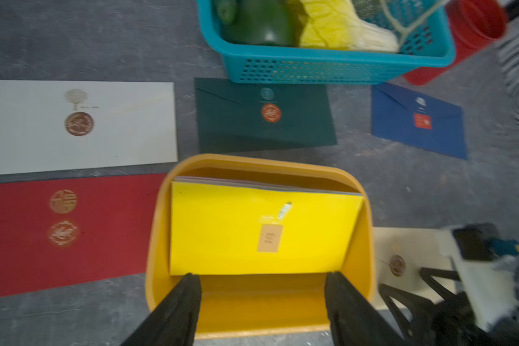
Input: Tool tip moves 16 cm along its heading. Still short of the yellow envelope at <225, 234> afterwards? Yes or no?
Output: no
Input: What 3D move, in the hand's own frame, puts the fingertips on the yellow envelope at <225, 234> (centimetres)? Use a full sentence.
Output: It's 3.9 cm to the left, 7.4 cm down and 10.2 cm forward.
